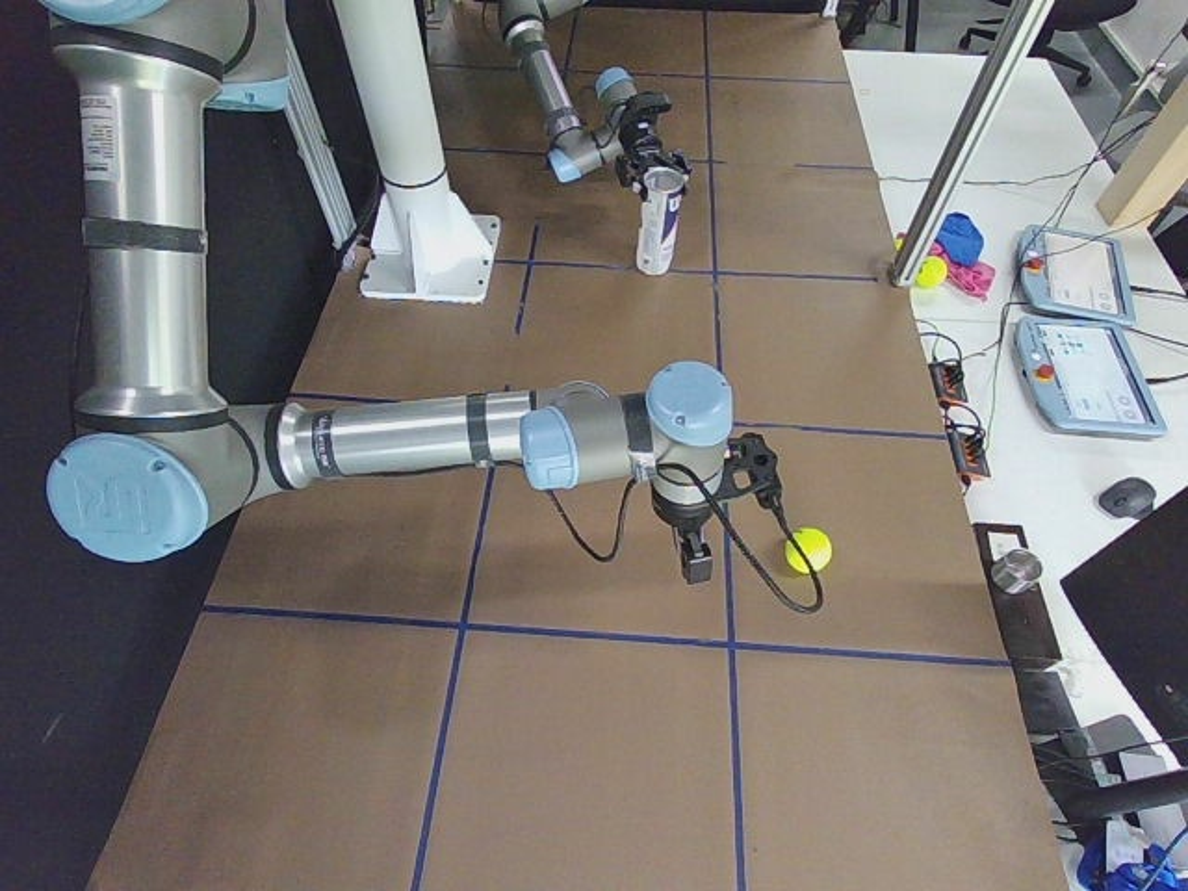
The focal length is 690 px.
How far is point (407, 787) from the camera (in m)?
0.897
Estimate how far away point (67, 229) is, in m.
0.810
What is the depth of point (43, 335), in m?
0.789
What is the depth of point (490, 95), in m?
1.865
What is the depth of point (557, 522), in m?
1.125
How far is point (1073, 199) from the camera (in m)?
1.749
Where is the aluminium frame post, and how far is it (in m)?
(1021, 32), 1.019 m
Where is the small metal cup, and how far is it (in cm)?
(1020, 570), 108.4 cm
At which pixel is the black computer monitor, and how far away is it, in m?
(1133, 596), 0.882 m
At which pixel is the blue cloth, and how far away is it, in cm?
(962, 240), 164.8 cm
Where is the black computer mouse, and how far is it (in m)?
(1129, 496), 1.244 m
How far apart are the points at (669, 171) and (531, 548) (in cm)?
77.6
